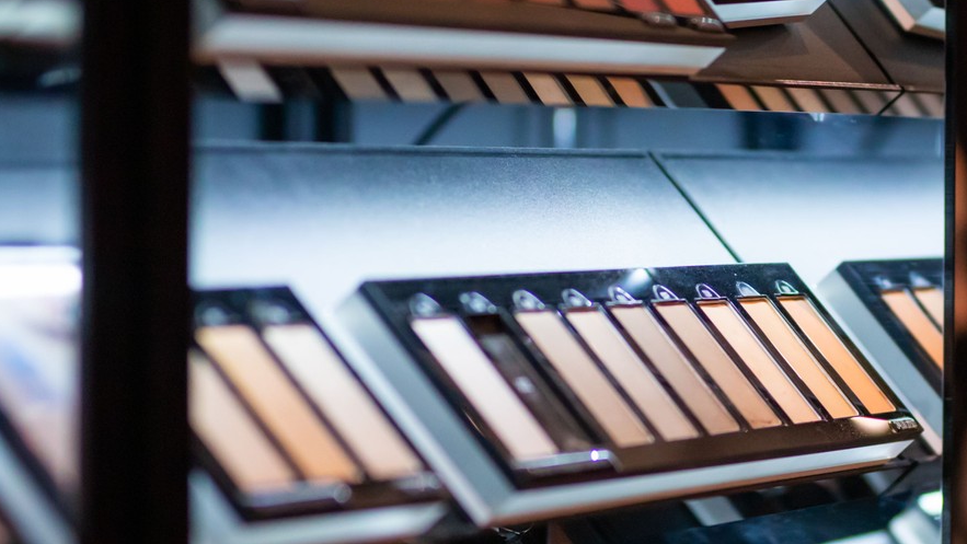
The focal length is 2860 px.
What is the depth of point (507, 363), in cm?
106.8
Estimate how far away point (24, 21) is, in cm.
85.5
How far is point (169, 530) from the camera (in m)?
0.866
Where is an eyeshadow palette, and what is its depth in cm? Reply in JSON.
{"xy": [628, 382], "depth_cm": 110.7}
